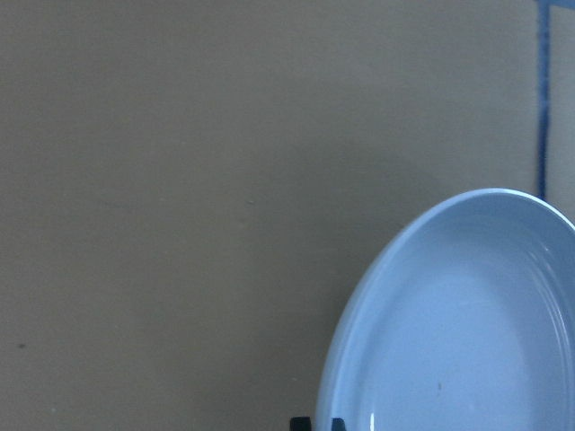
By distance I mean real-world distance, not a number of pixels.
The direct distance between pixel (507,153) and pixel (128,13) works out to two hundred seventeen millimetres.
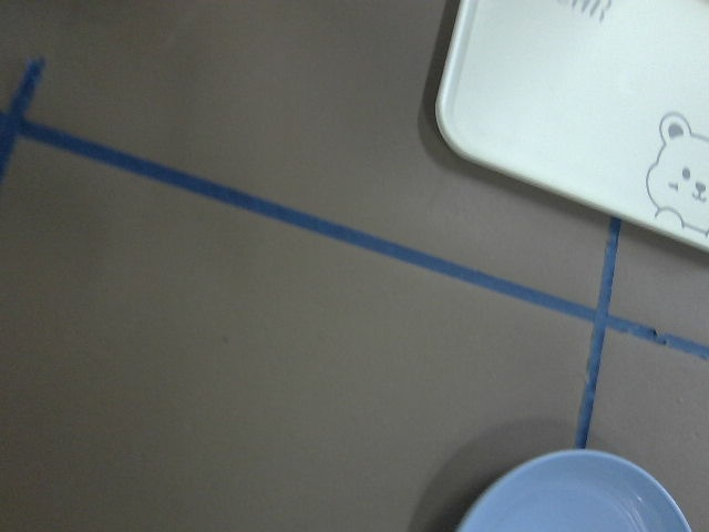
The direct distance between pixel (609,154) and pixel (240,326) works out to two hundred ninety-nine millimetres.
